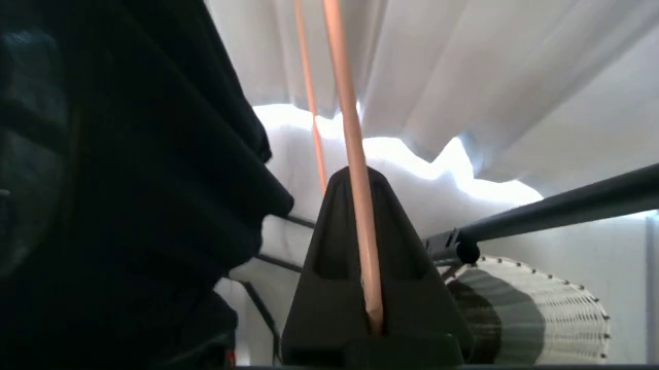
**Question:** So how far away from us is pixel (302, 118) in this picture? Roughly is fine.
**Answer:** 1.16 m

**Question:** Distance, pixel (229, 286) to pixel (412, 184)? Roughly is fine.
**Answer:** 0.68 m

**Question:** What's the depth to pixel (638, 312)? Roughly is fine.
**Answer:** 1.08 m

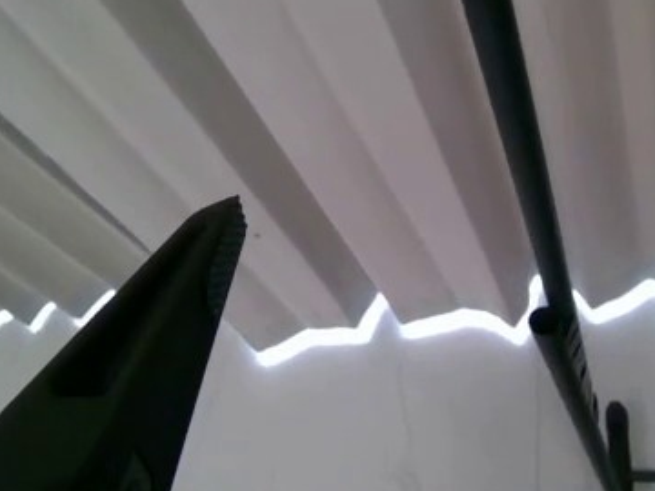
**Question:** So how far away from us is pixel (403, 199) in this picture? Roughly is fine.
**Answer:** 1.00 m

**Question:** Distance, pixel (270, 419) to pixel (403, 199)? Roughly is fine.
**Answer:** 0.63 m

**Question:** What's the depth to pixel (395, 353)? Roughly is fine.
**Answer:** 1.29 m

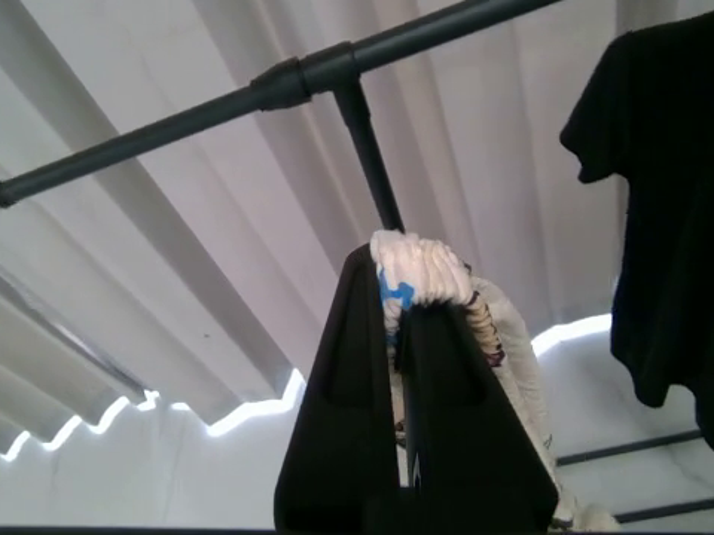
**Question:** So how far away from us is pixel (457, 202) in this picture? Roughly is fine.
**Answer:** 1.07 m

**Question:** Distance, pixel (103, 217) to pixel (14, 314)? Roughly is fine.
**Answer:** 0.58 m

**Question:** What's the depth to pixel (55, 83)? Roughly is fine.
**Answer:** 0.77 m

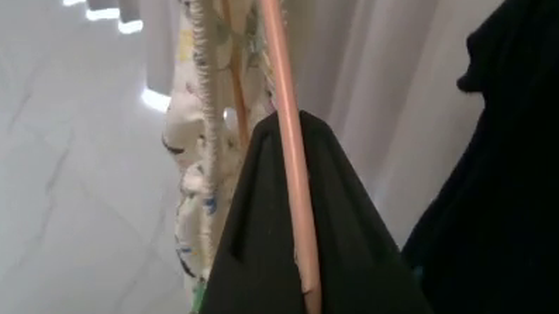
**Question:** So how far away from us is pixel (156, 26) in this picture? Roughly is fine.
**Answer:** 1.56 m

**Question:** Distance, pixel (161, 256) to pixel (387, 137)? Roughly is fine.
**Answer:** 0.71 m

**Question:** What's the depth to pixel (387, 137)? Roughly is fine.
**Answer:** 1.24 m

